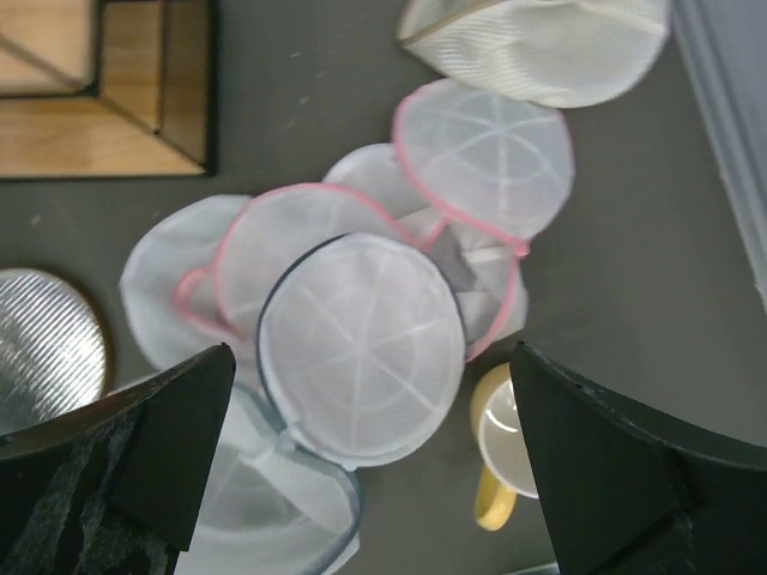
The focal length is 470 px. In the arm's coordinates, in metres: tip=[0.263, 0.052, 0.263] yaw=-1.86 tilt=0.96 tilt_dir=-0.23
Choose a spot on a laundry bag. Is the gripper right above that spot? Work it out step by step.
Laundry bag: at (549, 53)
Where the gripper would land: (395, 342)
Gap right in the image ≈ 0.117 m
Gap up in the image ≈ 0.221 m
Image right, in the arm's axes = (cos(yaw), sin(yaw)) = (cos(-1.86), sin(-1.86)) = (-0.285, -0.958)
Image up, in the arm's axes = (-sin(yaw), cos(yaw)) = (0.958, -0.285)
Move = gap right · image right + gap up · image up = 0.117 · (-0.285, -0.958) + 0.221 · (0.958, -0.285) = (0.178, -0.175) m
New position = tip + move = (0.263, 0.052) + (0.178, -0.175) = (0.441, -0.123) m
Length of the move = √(0.178² + (-0.175)²) = 0.250 m
Lined up (within 0.02 m)? 0.250 ≥ 0.02, so no
